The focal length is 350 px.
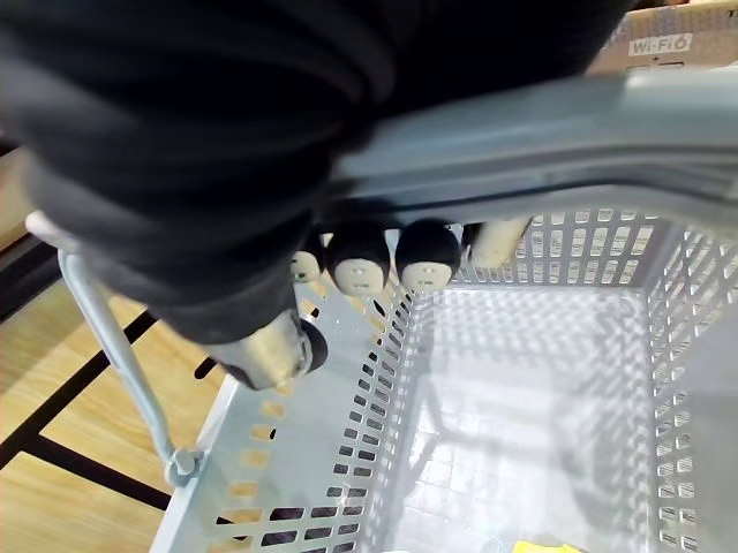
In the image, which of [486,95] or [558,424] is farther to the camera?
[558,424]

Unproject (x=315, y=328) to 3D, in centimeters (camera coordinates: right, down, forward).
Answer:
(-1.6, 1.4, 12.4)

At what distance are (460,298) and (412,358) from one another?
8.3 centimetres

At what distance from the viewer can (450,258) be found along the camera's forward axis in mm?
87

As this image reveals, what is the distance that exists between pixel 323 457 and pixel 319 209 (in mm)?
220

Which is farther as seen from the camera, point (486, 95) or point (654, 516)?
point (654, 516)

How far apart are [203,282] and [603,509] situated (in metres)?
0.325

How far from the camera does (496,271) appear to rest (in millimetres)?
347

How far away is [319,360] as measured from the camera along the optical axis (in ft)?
0.402

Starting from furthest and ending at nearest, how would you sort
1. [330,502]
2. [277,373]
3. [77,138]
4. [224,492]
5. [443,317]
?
[443,317], [330,502], [224,492], [277,373], [77,138]

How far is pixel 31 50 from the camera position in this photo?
0.116ft

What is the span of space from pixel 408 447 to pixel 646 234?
0.264 metres

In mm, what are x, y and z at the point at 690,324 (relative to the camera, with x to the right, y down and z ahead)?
(218, 23, 228)

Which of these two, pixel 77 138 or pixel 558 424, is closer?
pixel 77 138

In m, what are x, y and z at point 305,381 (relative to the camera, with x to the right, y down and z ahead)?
(-0.037, 0.061, 0.233)

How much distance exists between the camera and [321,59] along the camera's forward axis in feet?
0.156

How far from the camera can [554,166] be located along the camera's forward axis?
0.198 feet

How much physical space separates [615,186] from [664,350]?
0.278m

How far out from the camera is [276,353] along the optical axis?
3.37 inches

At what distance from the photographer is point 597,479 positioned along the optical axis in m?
0.263

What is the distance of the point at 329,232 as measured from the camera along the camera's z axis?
0.098 m

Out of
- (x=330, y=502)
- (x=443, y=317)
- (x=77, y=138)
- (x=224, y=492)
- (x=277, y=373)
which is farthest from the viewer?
(x=443, y=317)

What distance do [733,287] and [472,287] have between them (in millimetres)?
205
